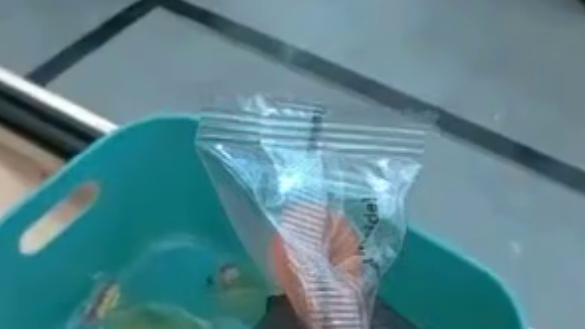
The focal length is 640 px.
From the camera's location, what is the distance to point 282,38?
1.971 m

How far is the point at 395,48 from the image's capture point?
197.0 centimetres

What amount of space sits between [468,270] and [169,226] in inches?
6.29

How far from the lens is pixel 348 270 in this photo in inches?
3.95

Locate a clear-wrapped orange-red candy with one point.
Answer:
[328, 246]

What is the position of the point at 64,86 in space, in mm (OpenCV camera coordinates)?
(-624, -212, 1775)

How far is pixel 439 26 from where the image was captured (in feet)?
6.761

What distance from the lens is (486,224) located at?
152.6 cm

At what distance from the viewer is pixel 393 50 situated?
1962 mm

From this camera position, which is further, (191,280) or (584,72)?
(584,72)

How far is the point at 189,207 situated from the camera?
0.338 m

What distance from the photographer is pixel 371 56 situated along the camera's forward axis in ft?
6.367

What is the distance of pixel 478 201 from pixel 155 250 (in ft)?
4.416

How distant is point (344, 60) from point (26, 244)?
1.689 metres

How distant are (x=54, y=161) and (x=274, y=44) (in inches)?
63.00

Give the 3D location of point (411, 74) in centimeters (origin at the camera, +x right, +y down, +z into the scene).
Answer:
(34.0, -25.5, 189.3)

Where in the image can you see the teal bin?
(104, 274)

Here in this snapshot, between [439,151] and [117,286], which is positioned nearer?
[117,286]

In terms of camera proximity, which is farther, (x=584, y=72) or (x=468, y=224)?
(x=584, y=72)
